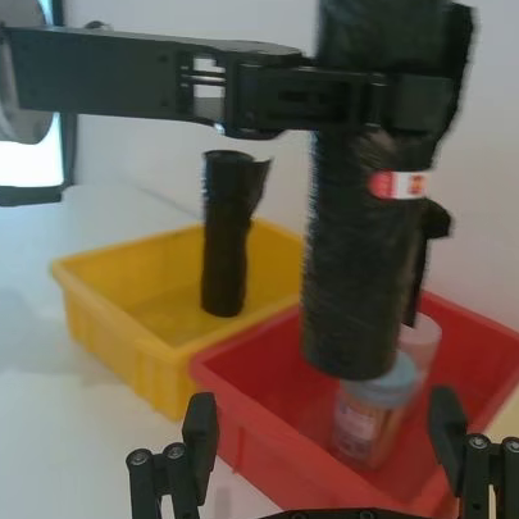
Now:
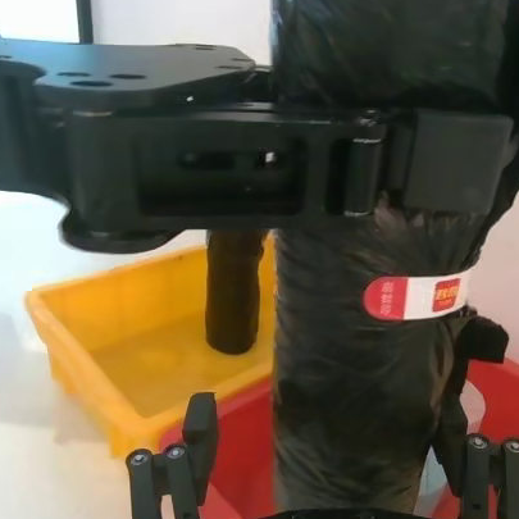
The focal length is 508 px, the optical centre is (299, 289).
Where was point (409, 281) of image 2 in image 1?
[396, 174]
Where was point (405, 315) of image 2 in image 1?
[395, 196]
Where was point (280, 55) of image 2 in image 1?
[322, 46]
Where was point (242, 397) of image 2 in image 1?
[247, 333]
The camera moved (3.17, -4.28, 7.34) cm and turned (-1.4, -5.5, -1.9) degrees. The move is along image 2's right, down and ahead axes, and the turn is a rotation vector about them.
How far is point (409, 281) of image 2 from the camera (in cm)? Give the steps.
Same point in image 1: (396, 174)
Lens distortion: small
Without the rotation = (396, 174) rotated by (1.4, 5.5, 1.9) degrees = (453, 162)
Disparity in y = 162 − 281 = -119 px
Pixels from centre = 162 − 289 = -127 px
Depth = (focal length × move down − pixels from centre × move ahead) ÷ disparity = (508 × (-4.28) − (-127) × 7.34) ÷ (-119) = (-2174.24 − (-932.18)) ÷ (-119) = -1242.06 ÷ (-119) = 10.4 cm
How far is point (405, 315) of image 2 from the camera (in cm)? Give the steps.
Same point in image 1: (395, 196)
Lens distortion: small
Without the rotation = (395, 196) rotated by (1.4, 5.5, 1.9) degrees = (451, 185)
Disparity in y = 185 − 315 = -130 px
Pixels from centre = 185 − 289 = -104 px
Depth = (focal length × move down − pixels from centre × move ahead) ÷ disparity = (508 × (-4.28) − (-104) × 7.34) ÷ (-130) = (-2174.24 − (-763.36)) ÷ (-130) = -1410.88 ÷ (-130) = 10.9 cm
